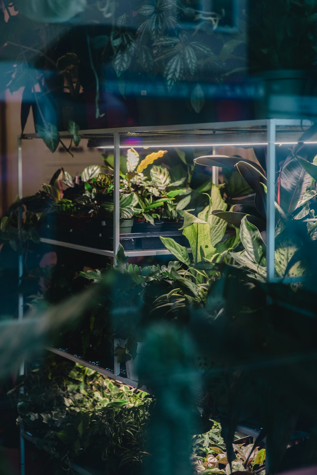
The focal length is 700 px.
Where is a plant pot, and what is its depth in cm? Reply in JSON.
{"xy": [285, 94], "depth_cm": 194.0}
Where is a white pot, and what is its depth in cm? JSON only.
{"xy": [132, 362], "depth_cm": 229.6}
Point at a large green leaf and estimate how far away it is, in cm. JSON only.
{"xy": [223, 161], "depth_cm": 225.5}
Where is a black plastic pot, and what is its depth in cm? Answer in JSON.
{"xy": [147, 226], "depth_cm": 255.2}
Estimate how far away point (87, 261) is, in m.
2.853
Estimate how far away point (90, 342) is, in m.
2.451
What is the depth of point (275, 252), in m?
1.887
